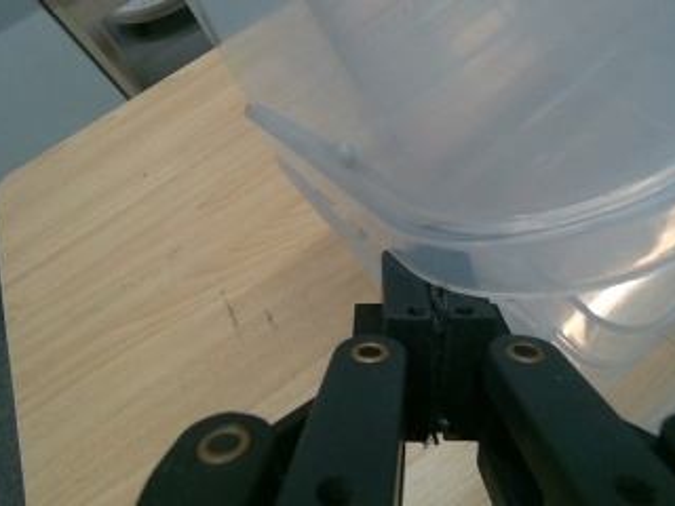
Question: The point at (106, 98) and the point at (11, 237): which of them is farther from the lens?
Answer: the point at (106, 98)

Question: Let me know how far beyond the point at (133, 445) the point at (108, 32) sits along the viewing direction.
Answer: about 161.5 centimeters

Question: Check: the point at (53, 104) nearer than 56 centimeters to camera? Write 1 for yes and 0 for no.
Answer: 0

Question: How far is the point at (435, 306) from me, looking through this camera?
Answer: about 8.8 centimeters

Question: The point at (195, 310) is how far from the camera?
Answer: about 30.5 centimeters

